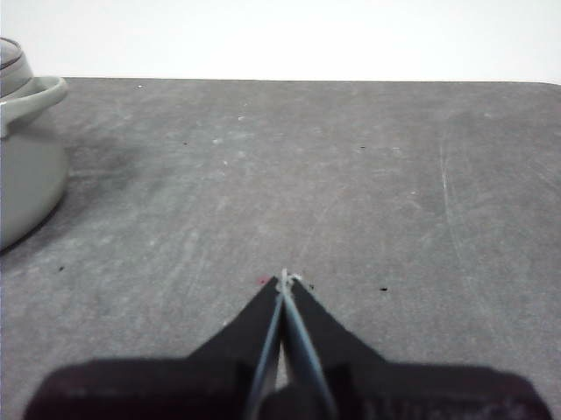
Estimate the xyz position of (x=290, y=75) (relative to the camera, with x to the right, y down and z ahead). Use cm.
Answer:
(0.5, -23.7, 70.3)

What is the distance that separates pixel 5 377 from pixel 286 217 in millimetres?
228

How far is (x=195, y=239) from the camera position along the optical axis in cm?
33.4

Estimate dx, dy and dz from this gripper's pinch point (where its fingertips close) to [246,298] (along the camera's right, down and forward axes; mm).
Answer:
(-30, 34, 155)

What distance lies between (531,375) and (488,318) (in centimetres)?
4.3

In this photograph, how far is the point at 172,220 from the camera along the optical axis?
14.07 inches

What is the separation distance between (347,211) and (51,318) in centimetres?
24.7

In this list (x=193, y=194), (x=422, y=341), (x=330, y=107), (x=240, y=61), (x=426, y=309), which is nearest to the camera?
(x=422, y=341)

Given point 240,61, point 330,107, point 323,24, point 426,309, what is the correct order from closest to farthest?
point 426,309 < point 330,107 < point 323,24 < point 240,61

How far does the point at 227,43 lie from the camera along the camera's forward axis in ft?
2.227

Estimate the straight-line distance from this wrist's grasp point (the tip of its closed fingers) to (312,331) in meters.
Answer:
0.033

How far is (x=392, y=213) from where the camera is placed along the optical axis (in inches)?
14.25

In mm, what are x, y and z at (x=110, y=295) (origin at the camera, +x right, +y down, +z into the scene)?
(-126, 62, 282)

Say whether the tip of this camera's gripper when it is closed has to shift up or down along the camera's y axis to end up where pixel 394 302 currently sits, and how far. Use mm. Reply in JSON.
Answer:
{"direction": "down", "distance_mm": 35}

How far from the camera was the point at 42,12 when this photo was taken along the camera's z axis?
0.670 metres

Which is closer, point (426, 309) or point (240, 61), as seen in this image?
point (426, 309)

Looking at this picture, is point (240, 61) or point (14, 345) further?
point (240, 61)

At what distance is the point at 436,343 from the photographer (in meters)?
0.245

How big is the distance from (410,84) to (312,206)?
0.424 metres

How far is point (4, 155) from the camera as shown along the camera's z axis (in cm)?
28.7

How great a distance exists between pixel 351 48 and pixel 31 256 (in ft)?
1.849

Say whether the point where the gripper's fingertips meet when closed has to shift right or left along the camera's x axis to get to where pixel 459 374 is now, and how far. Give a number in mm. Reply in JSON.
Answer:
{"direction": "right", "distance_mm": 24}

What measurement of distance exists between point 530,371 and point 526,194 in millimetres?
212

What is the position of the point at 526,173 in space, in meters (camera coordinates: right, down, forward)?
(0.254, -0.037, 0.422)

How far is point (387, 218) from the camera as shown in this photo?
0.357 metres

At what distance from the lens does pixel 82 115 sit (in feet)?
1.873

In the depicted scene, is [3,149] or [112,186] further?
[112,186]
